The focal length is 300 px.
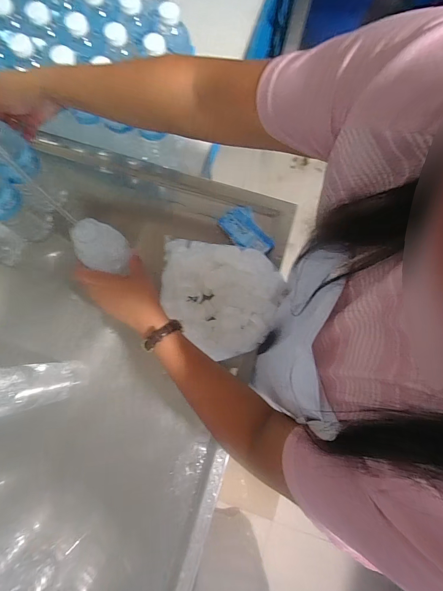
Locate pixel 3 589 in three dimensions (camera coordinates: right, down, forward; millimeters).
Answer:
(-307, 415, 426)

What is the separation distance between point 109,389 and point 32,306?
0.202 m

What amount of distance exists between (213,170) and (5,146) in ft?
1.077

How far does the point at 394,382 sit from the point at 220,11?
1.036 meters

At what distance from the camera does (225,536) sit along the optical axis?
1.061 metres

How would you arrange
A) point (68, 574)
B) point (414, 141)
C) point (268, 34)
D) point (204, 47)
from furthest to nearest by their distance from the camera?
1. point (268, 34)
2. point (204, 47)
3. point (68, 574)
4. point (414, 141)

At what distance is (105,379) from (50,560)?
0.927 feet

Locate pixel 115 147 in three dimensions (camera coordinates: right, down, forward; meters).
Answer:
(-0.212, -0.295, 0.605)

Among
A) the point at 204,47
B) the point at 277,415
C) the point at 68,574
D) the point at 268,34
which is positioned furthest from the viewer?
the point at 268,34

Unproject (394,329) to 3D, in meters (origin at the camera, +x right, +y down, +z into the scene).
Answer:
(0.121, 0.024, 0.212)

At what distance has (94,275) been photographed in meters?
0.406

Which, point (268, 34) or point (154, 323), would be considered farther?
point (268, 34)

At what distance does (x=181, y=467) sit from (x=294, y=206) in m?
0.503

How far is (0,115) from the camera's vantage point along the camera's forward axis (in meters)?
0.419

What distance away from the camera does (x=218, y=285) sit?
19.99 inches

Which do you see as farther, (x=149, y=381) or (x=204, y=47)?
(x=204, y=47)

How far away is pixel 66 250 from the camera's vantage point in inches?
22.38

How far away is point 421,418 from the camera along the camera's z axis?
0.597 ft

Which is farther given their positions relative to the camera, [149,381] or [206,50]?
[206,50]

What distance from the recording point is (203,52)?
0.906 m

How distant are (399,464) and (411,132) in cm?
21.4

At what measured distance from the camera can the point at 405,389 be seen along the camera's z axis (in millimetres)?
194

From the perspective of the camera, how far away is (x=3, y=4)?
0.467 m
